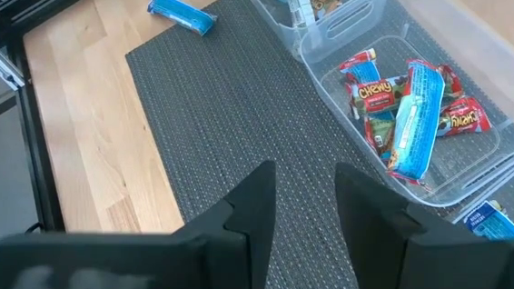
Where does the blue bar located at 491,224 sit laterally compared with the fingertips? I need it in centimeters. 18.0 centimeters to the right to line up with the blue bar located at 491,224.
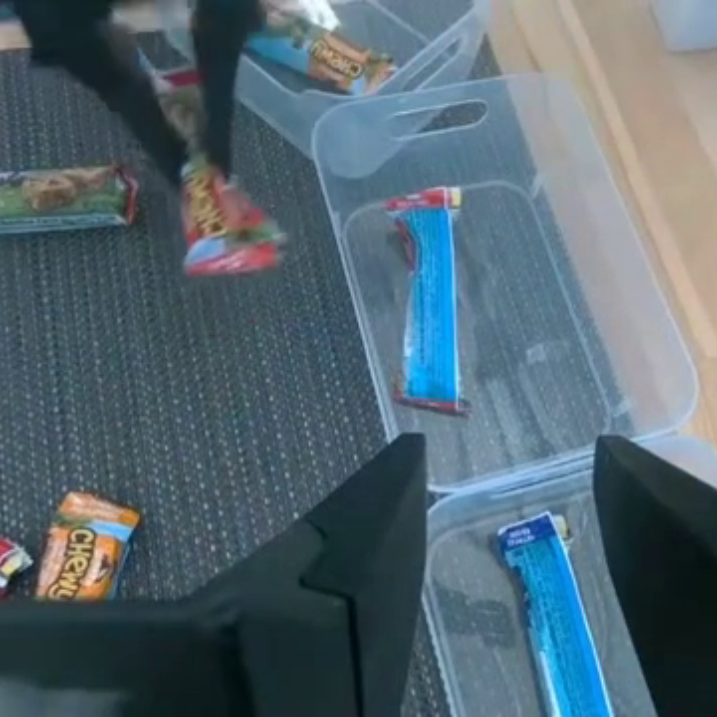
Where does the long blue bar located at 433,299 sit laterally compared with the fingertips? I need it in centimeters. 1.4 centimeters to the left to line up with the long blue bar located at 433,299.
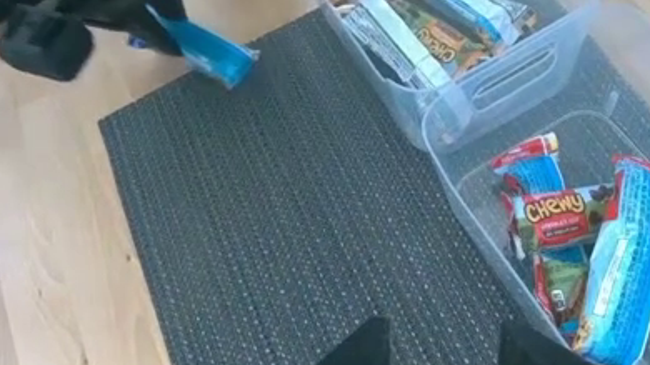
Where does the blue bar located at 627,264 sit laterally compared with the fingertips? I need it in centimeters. 9.7 centimeters to the right to line up with the blue bar located at 627,264.
